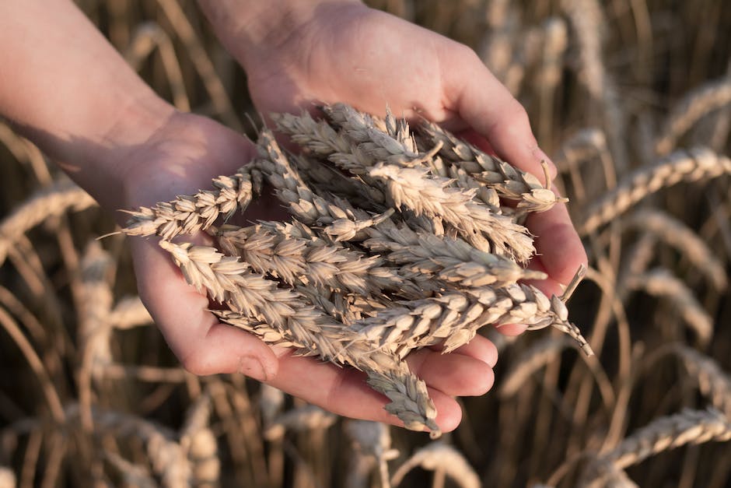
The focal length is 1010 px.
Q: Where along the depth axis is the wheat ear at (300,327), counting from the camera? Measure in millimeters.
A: 356 mm
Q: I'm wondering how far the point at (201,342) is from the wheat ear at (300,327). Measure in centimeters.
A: 3.8 cm
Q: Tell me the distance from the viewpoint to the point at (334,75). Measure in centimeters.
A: 44.1 cm
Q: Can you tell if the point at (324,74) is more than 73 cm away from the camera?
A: nope
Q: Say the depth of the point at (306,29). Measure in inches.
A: 18.0 in
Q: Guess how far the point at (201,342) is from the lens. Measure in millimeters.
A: 366 mm
